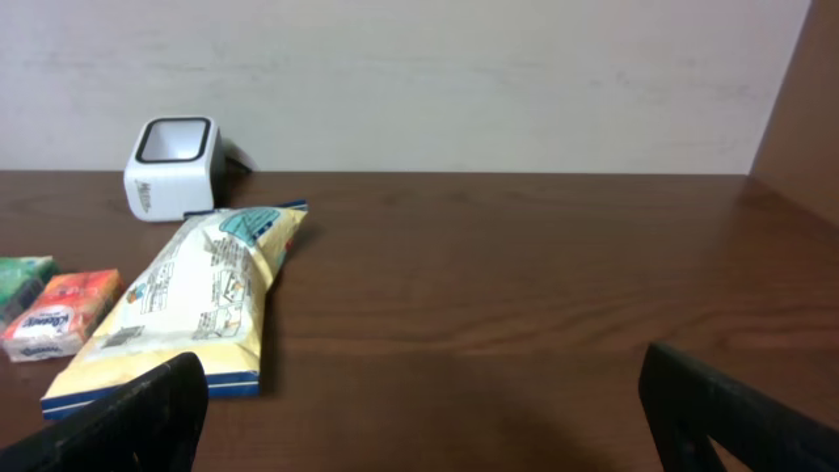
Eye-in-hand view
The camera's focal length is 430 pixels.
Suppose the yellow snack bag at x=190, y=307 moved straight down the image without any sideways drift. Would it end up in the right half of the frame?
no
To tap the orange pack on the edge nearest to the gripper, which edge should the gripper aim for, right or left as seen by the camera?
right
